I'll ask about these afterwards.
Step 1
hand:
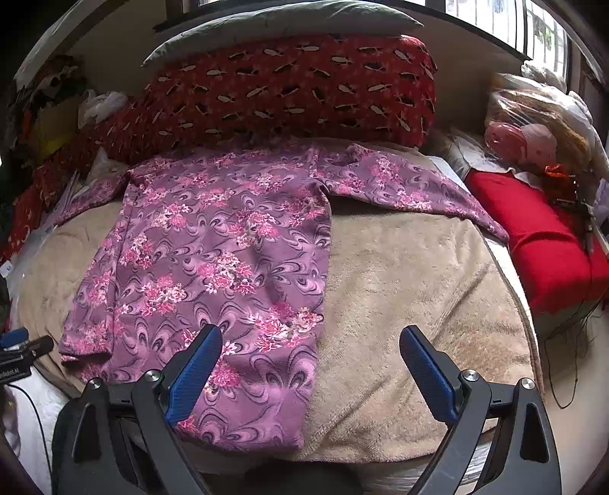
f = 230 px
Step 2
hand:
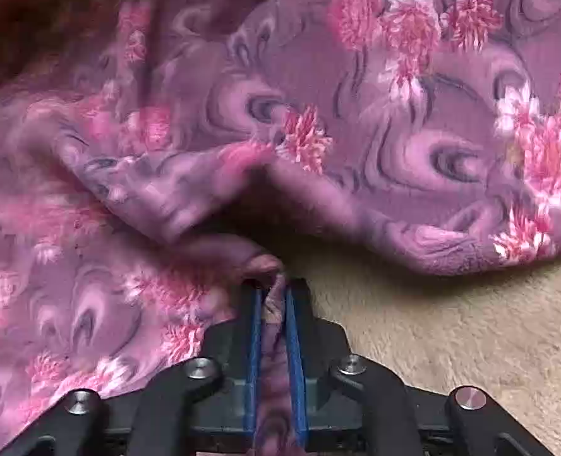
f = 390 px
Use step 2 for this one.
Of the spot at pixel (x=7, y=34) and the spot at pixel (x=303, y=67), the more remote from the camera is the spot at pixel (x=7, y=34).
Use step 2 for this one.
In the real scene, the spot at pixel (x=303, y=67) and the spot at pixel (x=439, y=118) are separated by 4.8 cm, point to point.
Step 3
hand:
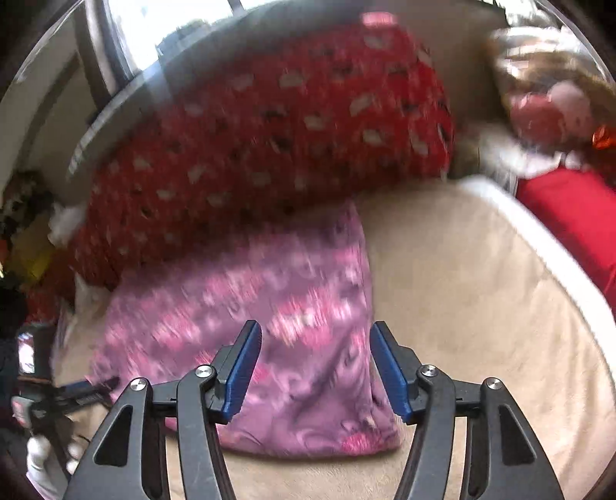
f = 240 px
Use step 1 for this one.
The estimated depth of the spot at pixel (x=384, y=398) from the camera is 16.2 cm.
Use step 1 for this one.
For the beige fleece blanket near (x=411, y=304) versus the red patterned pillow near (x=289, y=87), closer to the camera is the beige fleece blanket.
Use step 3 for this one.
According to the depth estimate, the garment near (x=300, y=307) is 20.9 cm from the camera.
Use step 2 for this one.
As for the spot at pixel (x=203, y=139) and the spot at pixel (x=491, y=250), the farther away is the spot at pixel (x=203, y=139).
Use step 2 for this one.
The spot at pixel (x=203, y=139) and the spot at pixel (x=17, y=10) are 32.2 cm apart.
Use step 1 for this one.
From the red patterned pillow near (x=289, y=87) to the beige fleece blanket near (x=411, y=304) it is 48.7 cm.
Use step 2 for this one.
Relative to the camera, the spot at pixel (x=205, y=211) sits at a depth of 11.5 cm.
